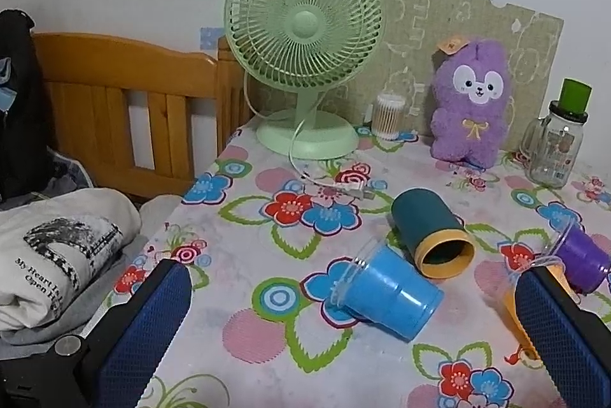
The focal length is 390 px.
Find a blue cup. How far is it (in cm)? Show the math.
Location: (380, 288)
Edges: (369, 321), (409, 262)
Apparent size = sqrt((409 - 369)**2 + (321 - 262)**2) = 71 px
True size ~ 6.1 cm
Distance = focal length * true size / apparent size = 390 * 6.1 / 71 = 33.5 cm
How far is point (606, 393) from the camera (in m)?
0.057
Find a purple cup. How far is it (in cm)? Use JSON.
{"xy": [585, 262], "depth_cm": 37.4}
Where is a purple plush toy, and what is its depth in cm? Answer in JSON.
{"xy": [472, 81], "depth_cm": 63.7}
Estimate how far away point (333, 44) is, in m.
0.502
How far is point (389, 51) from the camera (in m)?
0.704
